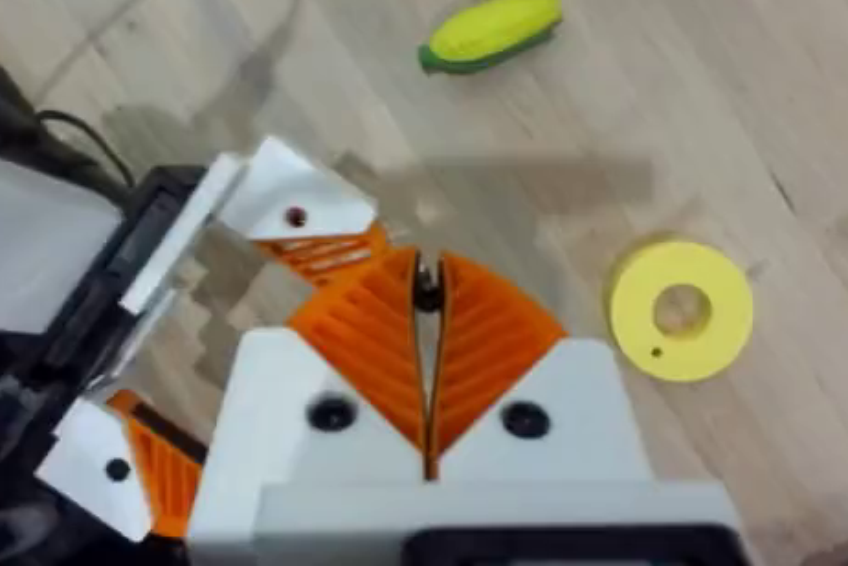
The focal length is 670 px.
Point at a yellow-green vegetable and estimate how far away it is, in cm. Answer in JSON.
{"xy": [492, 30], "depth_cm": 39.8}
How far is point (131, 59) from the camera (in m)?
0.441
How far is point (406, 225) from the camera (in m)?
0.443
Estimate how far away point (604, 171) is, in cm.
43.4
